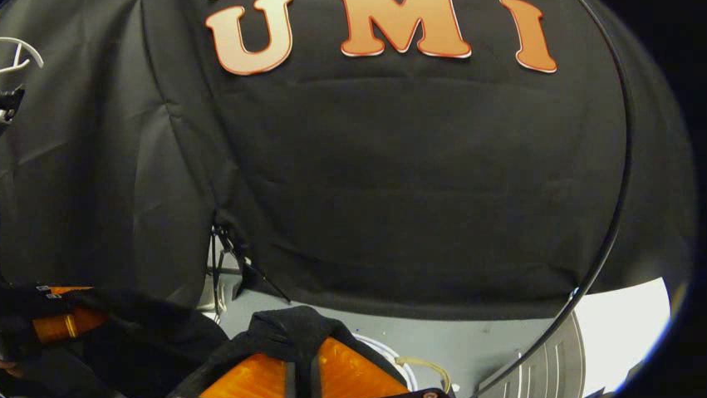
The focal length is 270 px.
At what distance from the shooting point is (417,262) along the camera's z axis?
3.085 feet

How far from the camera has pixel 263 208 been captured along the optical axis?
3.112ft

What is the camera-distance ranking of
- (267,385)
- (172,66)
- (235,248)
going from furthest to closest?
(235,248) → (172,66) → (267,385)

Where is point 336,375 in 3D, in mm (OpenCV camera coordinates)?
(-2, 82, 88)

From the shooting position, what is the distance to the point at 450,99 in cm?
67.1

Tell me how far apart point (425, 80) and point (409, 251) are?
2.076 ft

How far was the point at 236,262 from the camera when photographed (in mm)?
1145

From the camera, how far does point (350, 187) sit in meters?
0.845

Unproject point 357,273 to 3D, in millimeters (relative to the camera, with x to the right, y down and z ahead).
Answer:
(25, 330, 1012)

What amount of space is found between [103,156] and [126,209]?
0.231 m

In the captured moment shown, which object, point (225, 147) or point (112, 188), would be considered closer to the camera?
point (112, 188)

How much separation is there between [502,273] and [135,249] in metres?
1.402

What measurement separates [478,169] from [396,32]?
1.637 ft

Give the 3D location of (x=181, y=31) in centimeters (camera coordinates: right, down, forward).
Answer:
(-58.7, -74.4, 65.3)

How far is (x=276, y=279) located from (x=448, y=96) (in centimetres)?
105.1

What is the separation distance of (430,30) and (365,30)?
18.8cm

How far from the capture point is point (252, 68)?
71.7 cm

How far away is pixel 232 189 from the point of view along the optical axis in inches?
37.18

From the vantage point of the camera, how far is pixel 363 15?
1.944 ft

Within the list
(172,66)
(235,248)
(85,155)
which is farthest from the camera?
(235,248)

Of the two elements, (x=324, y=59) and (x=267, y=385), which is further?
(x=324, y=59)

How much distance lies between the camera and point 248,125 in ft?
2.646

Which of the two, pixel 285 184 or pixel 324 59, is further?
pixel 285 184
